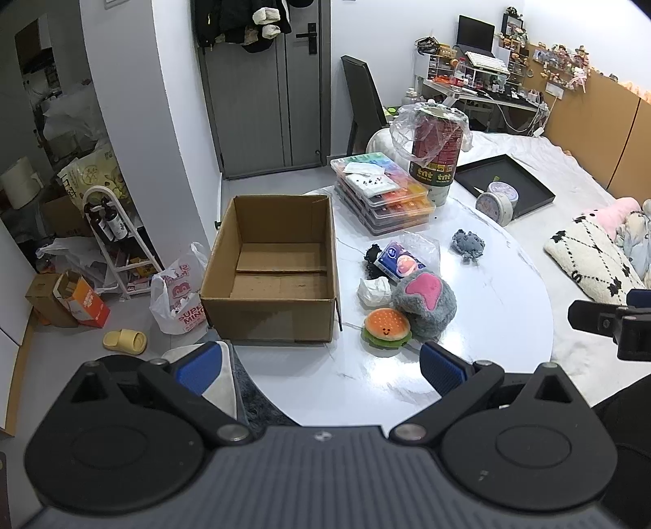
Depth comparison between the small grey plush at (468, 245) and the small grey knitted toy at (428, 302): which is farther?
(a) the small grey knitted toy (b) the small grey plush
b
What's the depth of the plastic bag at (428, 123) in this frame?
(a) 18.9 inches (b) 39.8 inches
a
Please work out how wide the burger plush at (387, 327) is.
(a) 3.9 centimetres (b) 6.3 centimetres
b
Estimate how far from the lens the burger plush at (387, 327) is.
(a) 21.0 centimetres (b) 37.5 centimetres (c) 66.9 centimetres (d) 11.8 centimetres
b
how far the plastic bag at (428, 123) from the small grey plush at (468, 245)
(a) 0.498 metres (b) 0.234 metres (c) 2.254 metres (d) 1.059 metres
b
